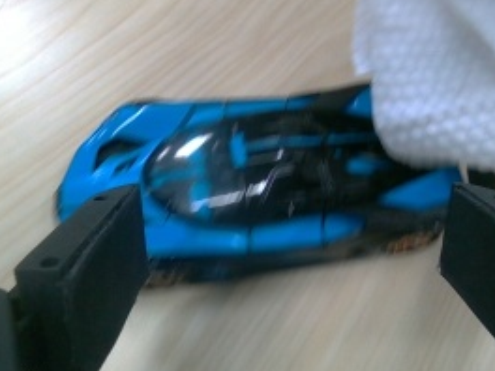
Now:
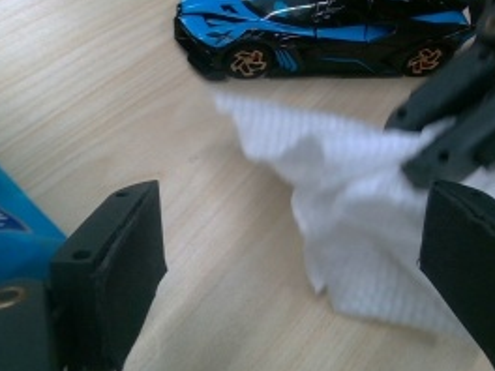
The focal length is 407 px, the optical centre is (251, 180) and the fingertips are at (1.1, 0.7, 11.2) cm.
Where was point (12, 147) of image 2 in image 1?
out of view
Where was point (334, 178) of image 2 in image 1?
out of view
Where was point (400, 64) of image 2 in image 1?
[377, 248]
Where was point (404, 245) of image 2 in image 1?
out of view
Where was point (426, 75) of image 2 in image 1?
[412, 254]
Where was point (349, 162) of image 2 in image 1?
out of view
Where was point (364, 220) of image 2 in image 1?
out of view
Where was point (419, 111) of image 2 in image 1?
out of view
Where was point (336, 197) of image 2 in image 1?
out of view
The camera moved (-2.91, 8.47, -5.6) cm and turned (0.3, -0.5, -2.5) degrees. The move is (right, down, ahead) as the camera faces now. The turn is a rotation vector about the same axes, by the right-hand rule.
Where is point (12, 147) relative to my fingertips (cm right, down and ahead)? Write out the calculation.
Same point in image 1: out of view, so can't triangulate
Depth ≈ 16.2 cm
Right of the camera = (x - centre x) · depth / focal length = (12 - 251) · 16.2 / 407 = -9.5 cm
Down from the camera = (y - centre y) · depth / focal length = (147 - 180) · 16.2 / 407 = -1.3 cm
From the fingertips = (right, down, depth) - fingertips = (-9.5, -1.3, 16.2) - (1.1, 0.7, 11.2) = (-10.6, -2.0, 5.0) cm
Between the fingers? no
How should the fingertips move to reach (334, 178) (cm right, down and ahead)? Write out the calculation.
Same point in image 1: out of view, so can't triangulate
Depth ≈ 10.6 cm
Right of the camera = (x - centre x) · depth / focal length = (334 - 251) · 10.6 / 407 = 2.2 cm
Down from the camera = (y - centre y) · depth / focal length = (178 - 180) · 10.6 / 407 = -0.1 cm
From the fingertips = (right, down, depth) - fingertips = (2.2, -0.1, 10.6) - (1.1, 0.7, 11.2) = (1.1, -0.8, -0.6) cm
Between the fingers? yes
